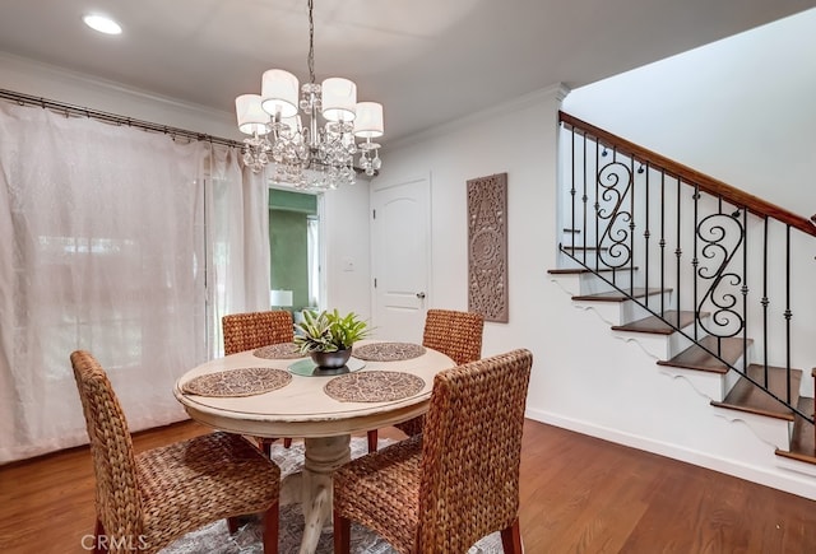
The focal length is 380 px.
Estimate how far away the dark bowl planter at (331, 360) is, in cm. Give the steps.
Opposite edges: (310, 356), (351, 353)
Actual span ≈ 17.9 cm
Apparent span = √((351 - 310)² + (356 - 353)²) = 41 px
Depth = focal length · actual span / apparent span = 380 · 17.9 / 41 = 165.9 cm
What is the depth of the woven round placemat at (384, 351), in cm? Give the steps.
Opposite edges: (352, 351), (425, 351)
Actual span ≈ 38.2 cm
Apparent span = 425 - 352 = 73 px
Depth = focal length · actual span / apparent span = 380 · 38.2 / 73 = 198.8 cm
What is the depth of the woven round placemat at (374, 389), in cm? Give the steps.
Opposite edges: (324, 386), (424, 386)
Actual span ≈ 37.4 cm
Apparent span = 424 - 324 = 100 px
Depth = focal length · actual span / apparent span = 380 · 37.4 / 100 = 142.1 cm
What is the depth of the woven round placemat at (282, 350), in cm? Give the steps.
Opposite edges: (252, 353), (300, 350)
Actual span ≈ 24.9 cm
Apparent span = √((300 - 252)² + (353 - 350)²) = 48 px
Depth = focal length · actual span / apparent span = 380 · 24.9 / 48 = 197.1 cm
